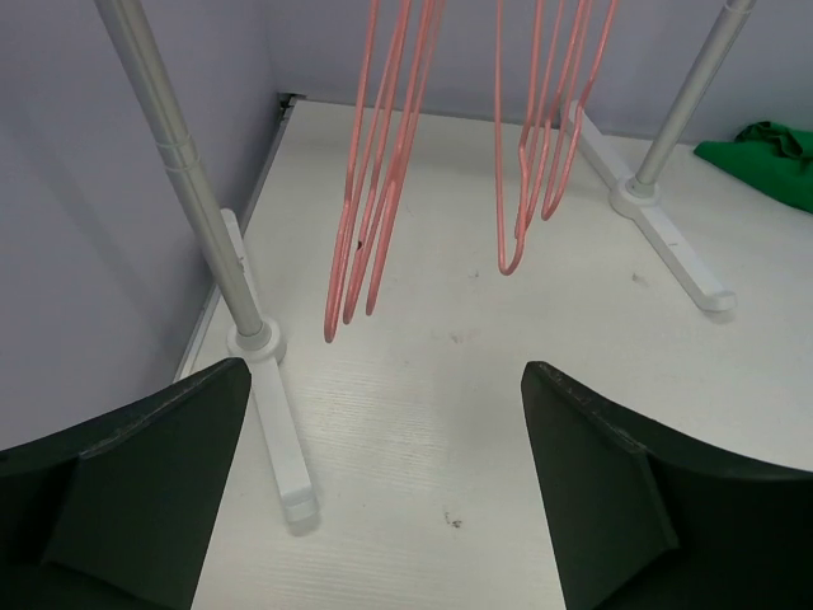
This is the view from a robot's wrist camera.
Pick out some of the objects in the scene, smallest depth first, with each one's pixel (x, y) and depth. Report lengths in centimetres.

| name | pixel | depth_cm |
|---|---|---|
| white metal stand | [257, 338] | 49.6 |
| white metal stand | [637, 196] | 62.5 |
| green cloth | [774, 159] | 67.1 |

